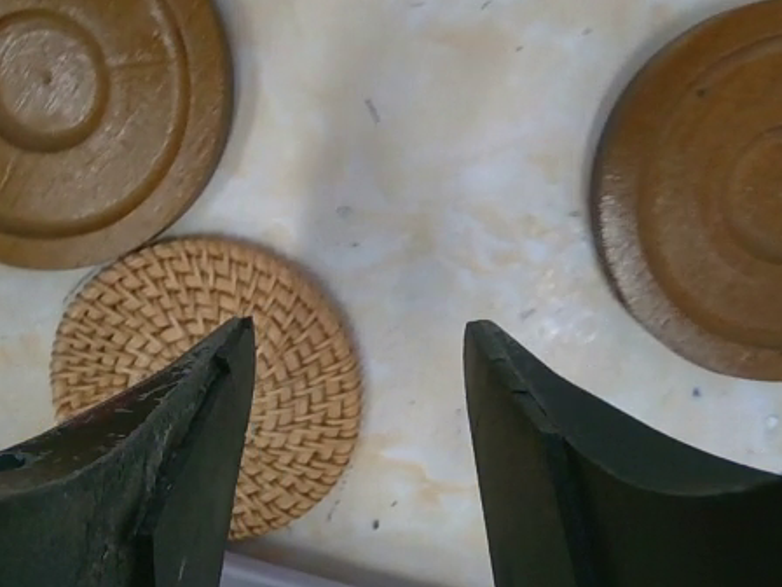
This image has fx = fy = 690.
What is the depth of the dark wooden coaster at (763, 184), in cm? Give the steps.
Real span: about 10.7 cm
Opposite edges: (763, 2), (763, 378)
Span in the image = 378 - 2 = 376 px
Depth = focal length * real span / span in the image = 690 * 10.7 / 376 = 19.6 cm
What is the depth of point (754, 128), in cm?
19.0
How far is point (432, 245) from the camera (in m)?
0.207
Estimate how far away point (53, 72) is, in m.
0.194
